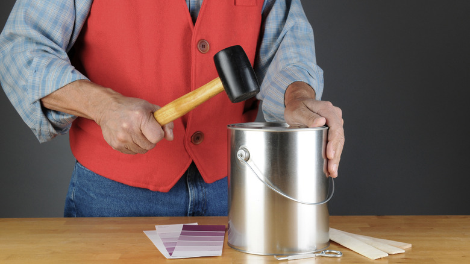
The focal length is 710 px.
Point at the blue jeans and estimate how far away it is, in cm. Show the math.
Location: (143, 200)
Opposite edges: (67, 196), (226, 198)
Size in pixels = sqrt((226 - 67)^2 + (198 - 196)^2) = 159 px
Physical size ≈ 32.4 cm
Distance = focal length * physical size / size in pixels = 710 * 32.4 / 159 = 144.7 cm
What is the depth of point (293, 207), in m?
1.096
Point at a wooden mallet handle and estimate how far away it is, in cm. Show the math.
Location: (226, 81)
Opposite edges: (157, 121), (250, 64)
Size in pixels = sqrt((250 - 157)^2 + (121 - 64)^2) = 109 px
Physical size ≈ 17.6 cm
Distance = focal length * physical size / size in pixels = 710 * 17.6 / 109 = 114.6 cm
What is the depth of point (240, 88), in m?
1.151
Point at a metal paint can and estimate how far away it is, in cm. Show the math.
Location: (278, 188)
Opposite edges: (272, 122), (282, 254)
Size in pixels = sqrt((282 - 272)^2 + (254 - 122)^2) = 132 px
Physical size ≈ 20.3 cm
Distance = focal length * physical size / size in pixels = 710 * 20.3 / 132 = 109.2 cm
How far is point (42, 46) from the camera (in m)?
1.311
